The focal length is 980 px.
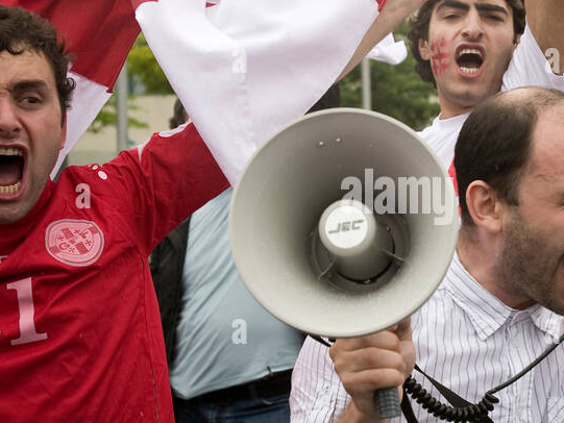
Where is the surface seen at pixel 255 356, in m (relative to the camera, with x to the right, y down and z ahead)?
(-0.09, 0.50, 3.36)

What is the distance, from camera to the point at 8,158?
6.65 feet

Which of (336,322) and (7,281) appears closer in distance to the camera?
(336,322)

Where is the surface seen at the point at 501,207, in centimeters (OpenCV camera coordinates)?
(41, -1, 179)

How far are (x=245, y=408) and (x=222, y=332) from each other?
0.28 m

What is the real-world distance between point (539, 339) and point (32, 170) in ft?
3.40

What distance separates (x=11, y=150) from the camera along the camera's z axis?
199cm

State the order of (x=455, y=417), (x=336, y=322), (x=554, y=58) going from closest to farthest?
(x=336, y=322) < (x=455, y=417) < (x=554, y=58)

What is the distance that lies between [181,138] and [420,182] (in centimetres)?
87

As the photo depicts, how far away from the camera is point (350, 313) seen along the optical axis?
1.41 metres

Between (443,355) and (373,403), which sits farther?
(443,355)

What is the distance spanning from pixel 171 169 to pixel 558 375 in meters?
0.92

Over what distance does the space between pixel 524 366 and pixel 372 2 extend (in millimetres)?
862

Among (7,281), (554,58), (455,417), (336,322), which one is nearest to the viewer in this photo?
(336,322)

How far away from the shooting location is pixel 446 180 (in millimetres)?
1347

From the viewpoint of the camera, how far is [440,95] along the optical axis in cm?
272

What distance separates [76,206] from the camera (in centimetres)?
207

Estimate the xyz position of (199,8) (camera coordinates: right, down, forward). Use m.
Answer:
(-0.17, -0.43, 2.14)

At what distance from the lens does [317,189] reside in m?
1.54

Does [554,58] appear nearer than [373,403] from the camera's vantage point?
No

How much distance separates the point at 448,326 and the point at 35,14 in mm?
1170

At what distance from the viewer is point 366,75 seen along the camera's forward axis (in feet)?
26.2

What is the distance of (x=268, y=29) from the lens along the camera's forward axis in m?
2.12
